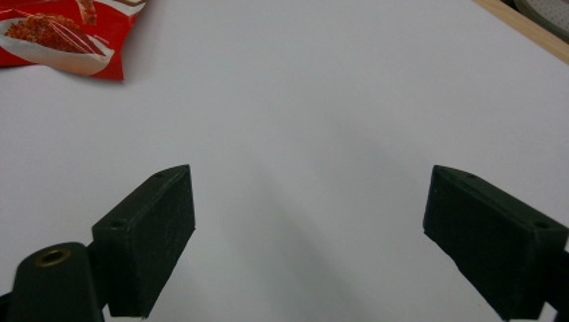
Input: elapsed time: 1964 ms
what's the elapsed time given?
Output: 1964 ms
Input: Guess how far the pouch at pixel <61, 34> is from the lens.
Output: 18.8 centimetres.
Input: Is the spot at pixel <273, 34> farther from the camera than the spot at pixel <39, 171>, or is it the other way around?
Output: The spot at pixel <273, 34>.
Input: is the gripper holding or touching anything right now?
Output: no, nothing that i can see
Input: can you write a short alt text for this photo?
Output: a robot gripper's dark open jaws over a plain white surface, with part of a red food packet in the corner.
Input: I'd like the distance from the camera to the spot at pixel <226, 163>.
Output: 18.3 centimetres.
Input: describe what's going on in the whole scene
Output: two dark gripper fingers reach in from the bottom corners over a mostly empty white surface. part of a shiny red packet with a picture of food on it is at the top left. a strip of wood-coloured edge and part of a greyish round-edged object show at the top right.
